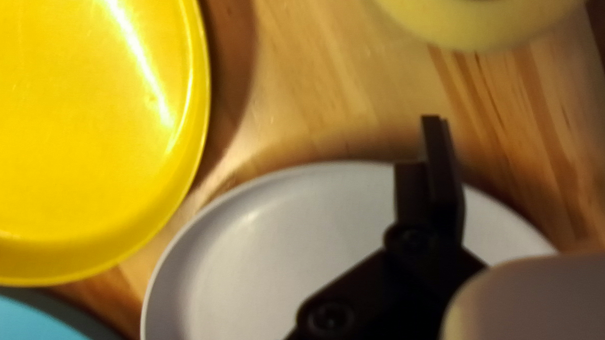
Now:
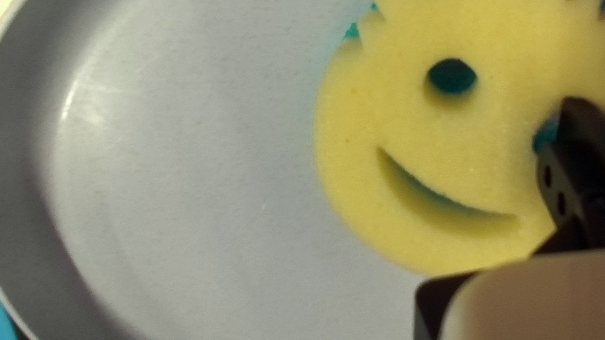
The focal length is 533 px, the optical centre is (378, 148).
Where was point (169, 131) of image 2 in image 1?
[248, 306]
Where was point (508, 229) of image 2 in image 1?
out of view
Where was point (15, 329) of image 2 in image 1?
out of view
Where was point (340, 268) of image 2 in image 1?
out of view
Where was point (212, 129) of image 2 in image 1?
[273, 303]
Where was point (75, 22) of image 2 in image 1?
[189, 255]
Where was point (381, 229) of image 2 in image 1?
out of view
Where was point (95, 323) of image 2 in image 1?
out of view
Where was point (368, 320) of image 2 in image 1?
out of view
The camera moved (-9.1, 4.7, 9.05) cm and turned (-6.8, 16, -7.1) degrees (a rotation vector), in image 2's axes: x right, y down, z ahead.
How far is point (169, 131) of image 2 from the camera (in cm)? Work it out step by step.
Match in image 1: (248, 306)
Lens distortion: small
Without the rotation = (248, 306) rotated by (6.8, -16, 7.1) degrees = (63, 225)
Parallax in x = 63 - 169 = -106 px
Pixels from centre = 63 - 378 = -315 px
Depth = (focal length * move right - pixels from centre * move ahead) / parallax = (533 * (-9.1) - (-315) * 9.05) / (-106) = (-4850.3 - (-2850.75)) / (-106) = -1999.55 / (-106) = 18.9 cm
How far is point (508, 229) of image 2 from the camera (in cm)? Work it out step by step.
Match in image 1: out of view, so can't triangulate
Estimated depth ~ 16.6 cm
